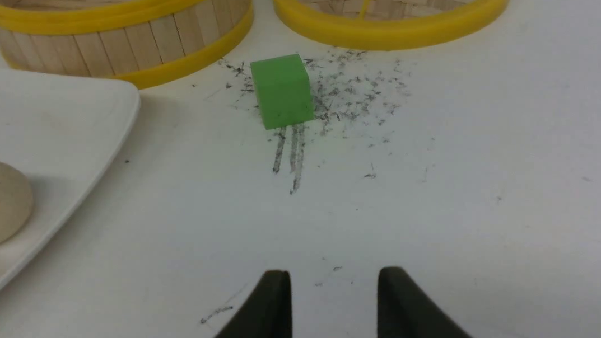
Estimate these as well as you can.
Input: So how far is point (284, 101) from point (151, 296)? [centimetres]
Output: 15.1
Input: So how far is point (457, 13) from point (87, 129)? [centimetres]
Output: 29.4
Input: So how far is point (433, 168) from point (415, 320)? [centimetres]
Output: 22.8
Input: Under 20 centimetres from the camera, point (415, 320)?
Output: Yes.
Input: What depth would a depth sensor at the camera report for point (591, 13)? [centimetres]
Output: 42.1
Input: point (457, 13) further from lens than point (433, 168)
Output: Yes.
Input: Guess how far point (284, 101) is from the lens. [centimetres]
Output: 34.0
